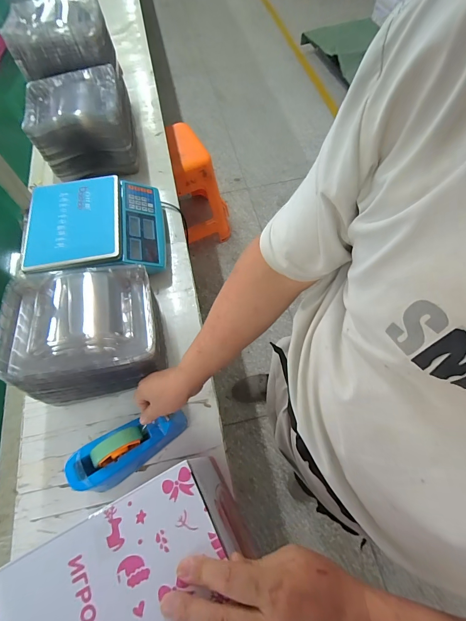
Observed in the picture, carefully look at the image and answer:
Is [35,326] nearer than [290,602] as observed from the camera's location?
No

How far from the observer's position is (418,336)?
196 millimetres

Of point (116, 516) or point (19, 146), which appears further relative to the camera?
point (19, 146)

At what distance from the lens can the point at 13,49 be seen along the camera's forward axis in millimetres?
761

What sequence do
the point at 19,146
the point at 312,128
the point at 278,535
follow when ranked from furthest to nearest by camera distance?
the point at 312,128 > the point at 19,146 > the point at 278,535

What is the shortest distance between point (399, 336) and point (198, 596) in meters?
0.276

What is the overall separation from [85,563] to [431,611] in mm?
302

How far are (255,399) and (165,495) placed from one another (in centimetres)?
101.3

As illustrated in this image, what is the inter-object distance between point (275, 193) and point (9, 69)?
1.359m

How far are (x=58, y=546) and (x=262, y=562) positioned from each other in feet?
0.623

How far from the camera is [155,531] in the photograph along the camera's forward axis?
290 millimetres

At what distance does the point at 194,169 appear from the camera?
122.8cm

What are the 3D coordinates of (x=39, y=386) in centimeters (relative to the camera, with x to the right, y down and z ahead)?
(-32.4, 12.6, 50.0)

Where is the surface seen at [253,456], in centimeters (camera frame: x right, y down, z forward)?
(7.8, 57.4, 120.4)

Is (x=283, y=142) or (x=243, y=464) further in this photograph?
(x=283, y=142)

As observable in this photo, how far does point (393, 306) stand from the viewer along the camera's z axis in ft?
0.682

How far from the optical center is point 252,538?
42.15 inches

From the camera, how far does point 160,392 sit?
1.588ft

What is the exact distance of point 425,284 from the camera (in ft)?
0.601

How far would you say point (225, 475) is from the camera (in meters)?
0.570

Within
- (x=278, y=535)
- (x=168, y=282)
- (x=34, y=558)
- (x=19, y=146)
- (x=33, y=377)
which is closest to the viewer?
(x=34, y=558)

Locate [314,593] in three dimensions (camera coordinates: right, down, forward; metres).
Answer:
(0.067, 0.232, 0.255)

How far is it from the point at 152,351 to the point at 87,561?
28.9cm
